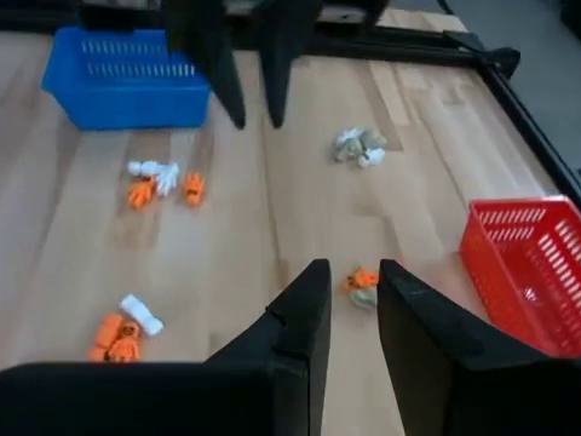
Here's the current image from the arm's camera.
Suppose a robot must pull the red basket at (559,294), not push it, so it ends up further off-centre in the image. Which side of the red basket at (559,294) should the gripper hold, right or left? Right
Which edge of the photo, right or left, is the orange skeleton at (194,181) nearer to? Left
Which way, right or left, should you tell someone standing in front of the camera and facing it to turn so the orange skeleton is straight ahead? Right
